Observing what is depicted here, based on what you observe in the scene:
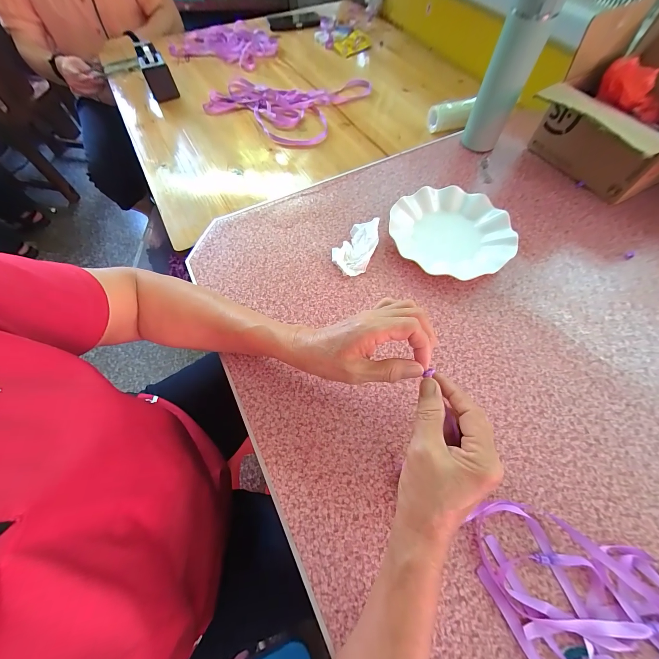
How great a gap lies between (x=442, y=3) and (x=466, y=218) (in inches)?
26.70

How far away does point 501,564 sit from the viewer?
10.51 inches

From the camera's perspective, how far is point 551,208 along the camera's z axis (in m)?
0.469

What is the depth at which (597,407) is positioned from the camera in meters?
0.329

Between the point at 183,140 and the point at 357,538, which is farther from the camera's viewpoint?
the point at 183,140

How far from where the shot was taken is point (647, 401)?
1.080 feet

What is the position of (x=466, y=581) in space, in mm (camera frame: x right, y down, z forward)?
(128, 237, 262)

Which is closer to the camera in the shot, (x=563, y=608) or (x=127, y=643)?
(x=127, y=643)

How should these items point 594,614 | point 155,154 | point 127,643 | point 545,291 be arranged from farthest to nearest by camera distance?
1. point 155,154
2. point 545,291
3. point 594,614
4. point 127,643

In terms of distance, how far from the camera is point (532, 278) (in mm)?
410

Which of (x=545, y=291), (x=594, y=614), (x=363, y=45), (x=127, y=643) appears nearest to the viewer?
(x=127, y=643)

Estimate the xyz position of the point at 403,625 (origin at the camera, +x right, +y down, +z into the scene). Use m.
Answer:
(0.052, 0.206, 0.194)

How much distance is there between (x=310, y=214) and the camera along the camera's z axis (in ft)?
1.590

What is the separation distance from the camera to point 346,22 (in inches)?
31.48

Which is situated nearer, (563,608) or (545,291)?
(563,608)

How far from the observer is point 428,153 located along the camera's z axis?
1.774ft

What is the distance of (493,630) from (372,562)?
0.113m

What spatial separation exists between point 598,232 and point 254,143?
67.9cm

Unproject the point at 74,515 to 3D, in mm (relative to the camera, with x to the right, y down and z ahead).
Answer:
(-158, 116, 174)

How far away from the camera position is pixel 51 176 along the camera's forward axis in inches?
56.94

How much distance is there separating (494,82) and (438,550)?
2.107ft

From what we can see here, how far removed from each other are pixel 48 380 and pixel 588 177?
75.8cm

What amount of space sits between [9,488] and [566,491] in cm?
45.2
